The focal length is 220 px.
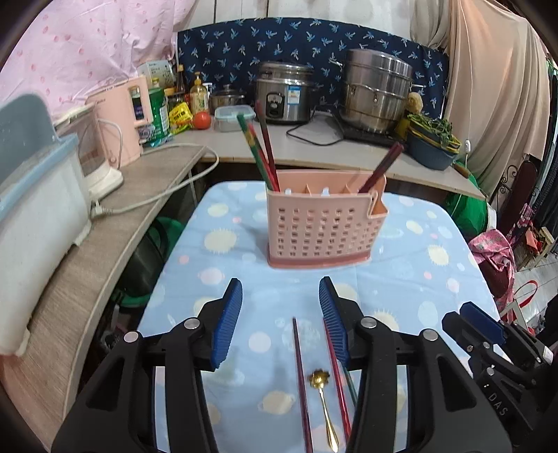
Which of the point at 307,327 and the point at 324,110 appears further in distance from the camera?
the point at 324,110

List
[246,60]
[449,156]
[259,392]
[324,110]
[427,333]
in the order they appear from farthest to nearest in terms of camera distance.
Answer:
[324,110], [246,60], [449,156], [259,392], [427,333]

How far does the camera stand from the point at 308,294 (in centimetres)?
31.5

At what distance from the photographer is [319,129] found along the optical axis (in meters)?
0.80

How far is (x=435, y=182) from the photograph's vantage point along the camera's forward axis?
57.3 cm

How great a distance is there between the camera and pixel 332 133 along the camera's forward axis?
0.78 metres

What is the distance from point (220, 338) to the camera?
73 mm

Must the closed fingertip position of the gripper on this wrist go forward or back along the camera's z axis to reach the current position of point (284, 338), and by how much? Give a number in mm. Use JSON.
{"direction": "forward", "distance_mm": 133}

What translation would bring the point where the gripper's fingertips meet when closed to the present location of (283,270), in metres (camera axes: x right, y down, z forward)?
(0.007, 0.039, 0.217)

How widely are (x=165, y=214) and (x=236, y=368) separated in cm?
59.5

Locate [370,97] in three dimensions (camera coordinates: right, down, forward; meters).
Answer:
(0.317, -0.446, 0.600)

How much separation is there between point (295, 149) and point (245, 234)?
35.0 cm

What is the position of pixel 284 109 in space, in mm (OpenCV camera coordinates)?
(17, -445, 738)

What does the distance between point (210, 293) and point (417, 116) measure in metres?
0.90

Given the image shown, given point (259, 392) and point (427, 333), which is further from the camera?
point (259, 392)

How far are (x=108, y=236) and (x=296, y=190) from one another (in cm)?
33.9

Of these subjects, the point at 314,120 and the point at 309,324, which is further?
the point at 314,120

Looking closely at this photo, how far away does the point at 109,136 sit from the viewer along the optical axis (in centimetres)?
40.2

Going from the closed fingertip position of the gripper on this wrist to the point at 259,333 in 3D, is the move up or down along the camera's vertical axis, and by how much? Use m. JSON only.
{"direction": "down", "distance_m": 0.113}

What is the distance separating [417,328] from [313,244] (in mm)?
222

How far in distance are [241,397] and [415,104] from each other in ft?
3.57

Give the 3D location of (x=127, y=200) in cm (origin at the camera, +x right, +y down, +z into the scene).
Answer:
(-32.0, -5.3, 36.6)

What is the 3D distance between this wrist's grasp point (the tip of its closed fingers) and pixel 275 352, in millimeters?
177

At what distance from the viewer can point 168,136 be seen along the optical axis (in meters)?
0.66

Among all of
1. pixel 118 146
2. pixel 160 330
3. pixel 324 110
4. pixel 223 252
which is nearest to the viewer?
pixel 160 330

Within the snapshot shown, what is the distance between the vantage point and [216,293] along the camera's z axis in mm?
310

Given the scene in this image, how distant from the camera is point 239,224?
0.43 metres
